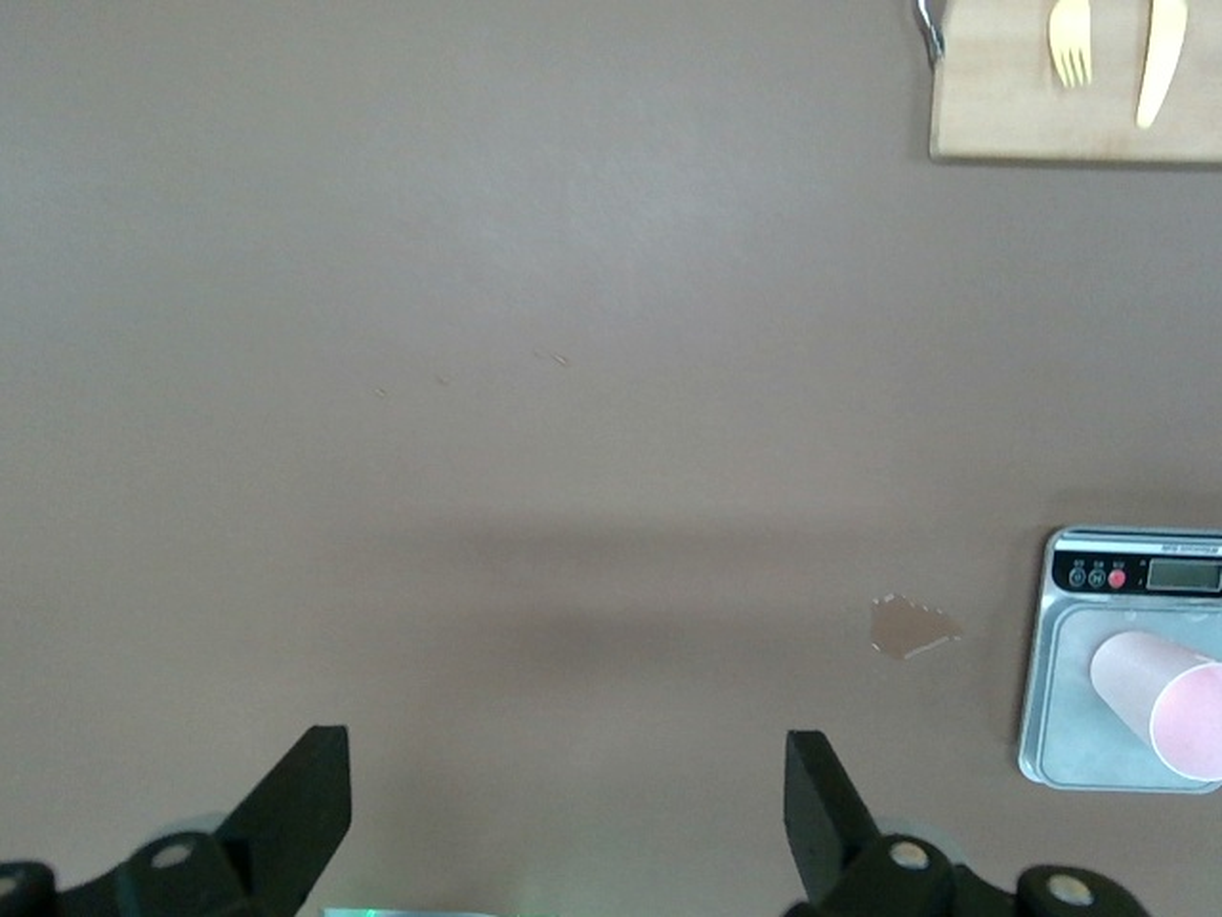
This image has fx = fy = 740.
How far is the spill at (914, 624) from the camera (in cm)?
58.4
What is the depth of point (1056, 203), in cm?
51.1
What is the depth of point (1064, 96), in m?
0.489
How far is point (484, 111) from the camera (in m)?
0.502
